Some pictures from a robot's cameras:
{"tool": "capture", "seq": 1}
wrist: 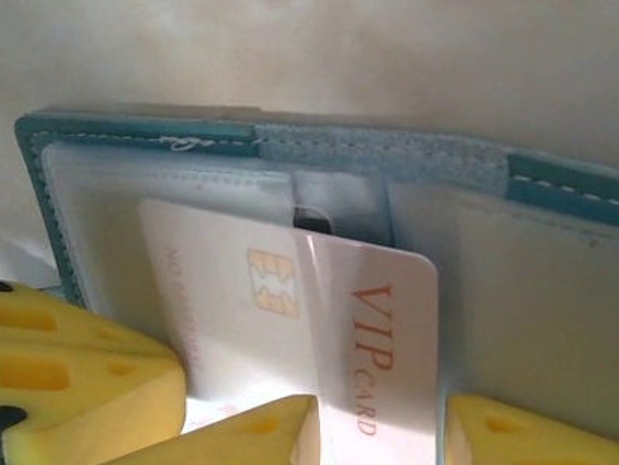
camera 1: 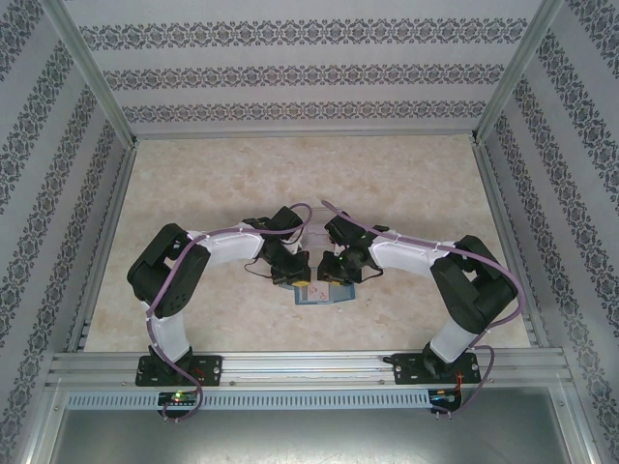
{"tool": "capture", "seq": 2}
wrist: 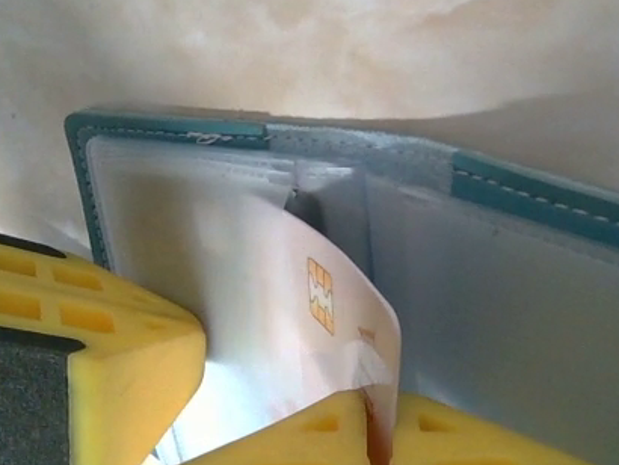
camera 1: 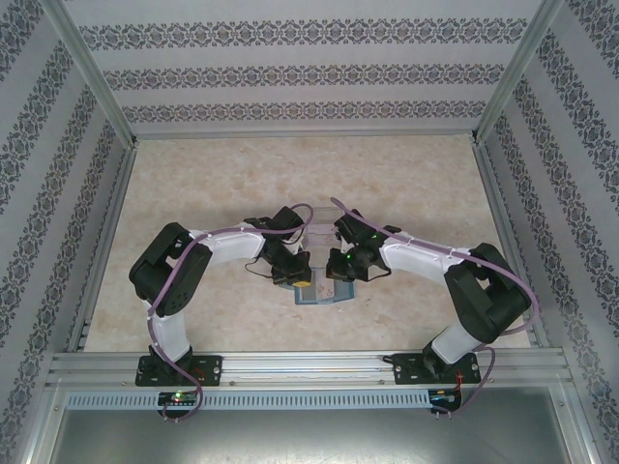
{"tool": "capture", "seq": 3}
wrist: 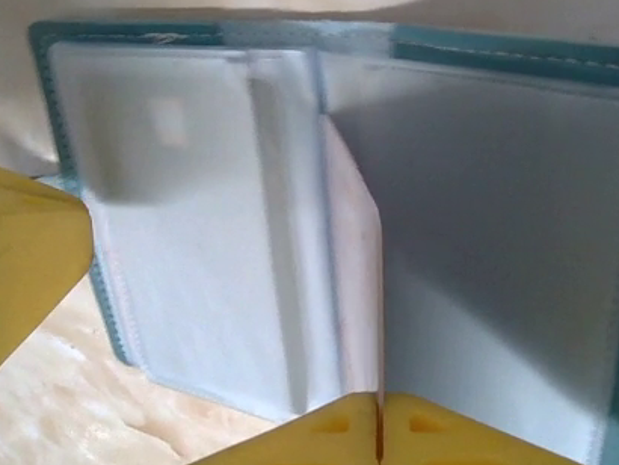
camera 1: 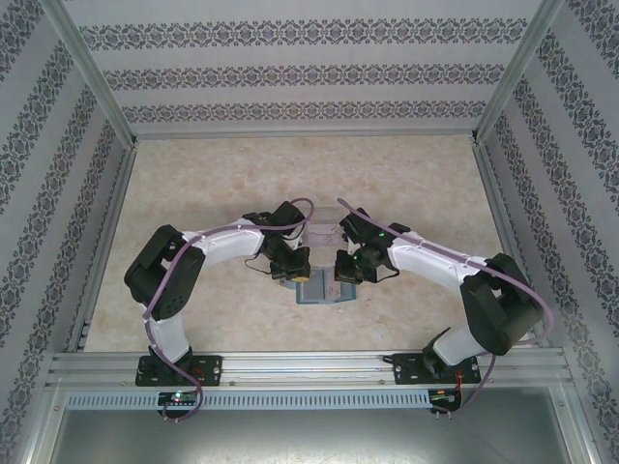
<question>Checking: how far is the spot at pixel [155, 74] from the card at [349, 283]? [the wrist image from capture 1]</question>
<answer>50mm</answer>
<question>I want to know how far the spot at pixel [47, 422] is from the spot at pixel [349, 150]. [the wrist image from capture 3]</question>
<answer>190mm</answer>
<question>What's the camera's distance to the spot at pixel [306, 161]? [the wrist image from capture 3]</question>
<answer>130mm</answer>
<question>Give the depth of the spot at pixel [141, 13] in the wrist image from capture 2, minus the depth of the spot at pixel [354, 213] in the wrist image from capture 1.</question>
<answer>38mm</answer>
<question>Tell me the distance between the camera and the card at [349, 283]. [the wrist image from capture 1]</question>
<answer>88mm</answer>
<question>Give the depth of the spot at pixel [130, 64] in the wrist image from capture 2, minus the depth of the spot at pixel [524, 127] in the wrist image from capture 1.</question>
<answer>57mm</answer>
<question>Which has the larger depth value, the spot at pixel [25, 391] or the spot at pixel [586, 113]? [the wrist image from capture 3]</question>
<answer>the spot at pixel [25, 391]</answer>
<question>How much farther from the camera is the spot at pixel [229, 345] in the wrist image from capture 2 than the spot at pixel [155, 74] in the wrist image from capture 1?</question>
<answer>36mm</answer>
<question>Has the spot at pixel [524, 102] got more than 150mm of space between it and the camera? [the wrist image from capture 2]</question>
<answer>no</answer>
